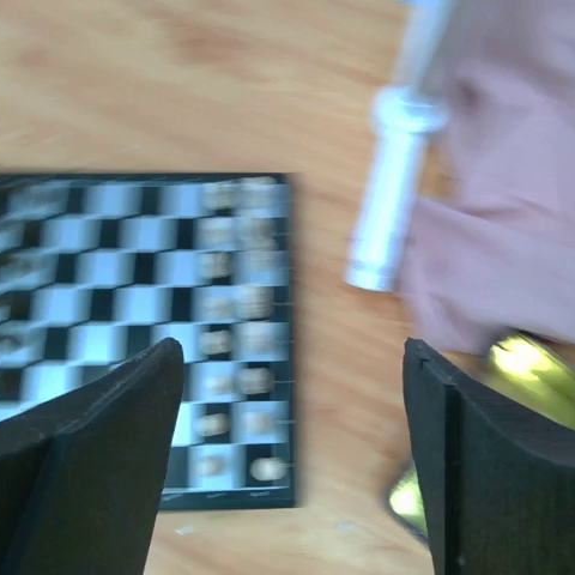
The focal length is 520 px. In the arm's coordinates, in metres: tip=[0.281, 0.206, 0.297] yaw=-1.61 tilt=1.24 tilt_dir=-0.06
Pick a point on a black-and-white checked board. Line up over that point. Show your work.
Black-and-white checked board: pixel (83, 282)
Going straight down, the gripper lands at: (281, 435)
Error right in the image ≈ -0.166 m
Error up in the image ≈ 0.119 m
Image right, in the arm's axes = (cos(yaw), sin(yaw)) = (cos(-1.61), sin(-1.61)) = (-0.039, -0.999)
Image up, in the arm's axes = (-sin(yaw), cos(yaw)) = (0.999, -0.039)
Move = error right × image right + error up × image up = -0.166 × (-0.039, -0.999) + 0.119 × (0.999, -0.039) = (0.125, 0.161) m
Goal = tip + move = (0.281, 0.206) + (0.125, 0.161) = (0.406, 0.367) m
Distance to move = √(0.125² + 0.161²) = 0.204 m
Lined up already (within 0.02 m)? 0.204 ≥ 0.02, so no
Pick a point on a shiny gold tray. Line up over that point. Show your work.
Shiny gold tray: pixel (527, 374)
Going straight down, the gripper lands at: (281, 435)
Error right in the image ≈ 0.190 m
Error up in the image ≈ 0.046 m
Image right, in the arm's axes = (cos(yaw), sin(yaw)) = (cos(-1.61), sin(-1.61)) = (-0.039, -0.999)
Image up, in the arm's axes = (-sin(yaw), cos(yaw)) = (0.999, -0.039)
Move = error right × image right + error up × image up = 0.190 × (-0.039, -0.999) + 0.046 × (0.999, -0.039) = (0.039, -0.192) m
Goal = tip + move = (0.281, 0.206) + (0.039, -0.192) = (0.320, 0.014) m
Distance to move = √(0.039² + (-0.192)²) = 0.196 m
Lined up already (within 0.02 m)? 0.196 ≥ 0.02, so no
